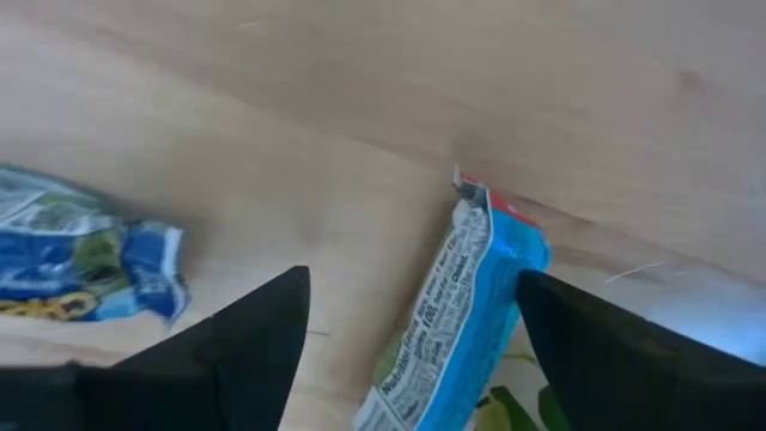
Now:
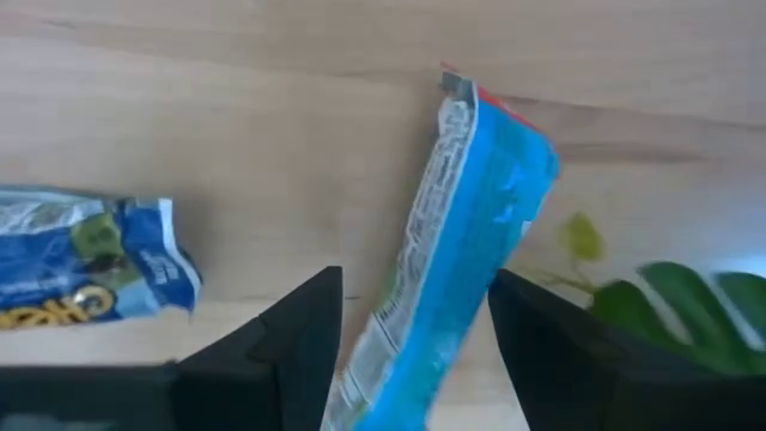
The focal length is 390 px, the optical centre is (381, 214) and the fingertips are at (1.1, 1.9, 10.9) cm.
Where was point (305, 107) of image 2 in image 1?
[326, 163]
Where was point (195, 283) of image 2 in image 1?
[181, 300]
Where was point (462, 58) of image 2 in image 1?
[482, 155]
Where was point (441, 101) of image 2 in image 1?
[456, 200]
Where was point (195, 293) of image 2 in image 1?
[178, 308]
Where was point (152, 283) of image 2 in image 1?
[137, 292]
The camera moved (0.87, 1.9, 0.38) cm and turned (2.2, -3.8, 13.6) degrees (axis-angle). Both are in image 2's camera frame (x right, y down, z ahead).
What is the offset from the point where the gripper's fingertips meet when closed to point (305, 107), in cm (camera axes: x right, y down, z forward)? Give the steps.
In image 1: (326, 163)
Lens distortion: small
Without the rotation = (326, 163) rotated by (-2.2, 3.8, -13.6) degrees = (344, 190)
Parallax in y = 190 - 107 = 83 px
Pixels from centre = 190 - 214 = -24 px
Depth = (focal length · move down - pixels from centre · move ahead) / parallax = (390 · 1.9 - (-24) · 0.38) / 83 = (741 - (-9.12)) / 83 = 750.12 / 83 = 9.0 cm
Right of the camera = (x - centre x) · depth / focal length = (305 - 381) · 9.0 / 390 = -1.8 cm
Down from the camera = (y - centre y) · depth / focal length = (107 - 214) · 9.0 / 390 = -2.5 cm
Offset = (right, down, depth) - fingertips = (-1.8, -2.5, 9.0) - (1.1, 1.9, 10.9) = (-2.9, -4.4, -1.9) cm
Between the fingers? no
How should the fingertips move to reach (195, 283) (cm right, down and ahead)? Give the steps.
In image 1: (181, 300)
Lens distortion: small
Without the rotation = (181, 300) rotated by (-2.2, 3.8, -13.6) degrees = (237, 354)
Parallax in y = 354 - 283 = 71 px
Pixels from centre = 354 - 214 = 140 px
Depth = (focal length · move down - pixels from centre · move ahead) / parallax = (390 · 1.9 - 140 · 0.38) / 71 = (741 - 53.2) / 71 = 687.8 / 71 = 9.7 cm
Right of the camera = (x - centre x) · depth / focal length = (195 - 381) · 9.7 / 390 = -4.6 cm
Down from the camera = (y - centre y) · depth / focal length = (283 - 214) · 9.7 / 390 = 1.7 cm
Offset = (right, down, depth) - fingertips = (-4.6, 1.7, 9.7) - (1.1, 1.9, 10.9) = (-5.7, -0.2, -1.2) cm
Between the fingers? no
